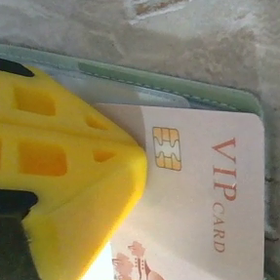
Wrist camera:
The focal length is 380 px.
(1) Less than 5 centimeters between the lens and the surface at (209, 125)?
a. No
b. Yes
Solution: a. No
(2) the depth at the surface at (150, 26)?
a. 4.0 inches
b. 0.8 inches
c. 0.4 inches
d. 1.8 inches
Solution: a. 4.0 inches
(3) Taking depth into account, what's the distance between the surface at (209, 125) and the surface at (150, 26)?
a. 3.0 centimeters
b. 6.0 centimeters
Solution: a. 3.0 centimeters
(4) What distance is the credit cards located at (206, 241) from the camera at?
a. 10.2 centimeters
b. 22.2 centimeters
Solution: a. 10.2 centimeters
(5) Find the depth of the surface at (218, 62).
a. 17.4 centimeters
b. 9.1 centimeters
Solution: b. 9.1 centimeters
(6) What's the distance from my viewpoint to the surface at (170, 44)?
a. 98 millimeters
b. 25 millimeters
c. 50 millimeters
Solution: a. 98 millimeters
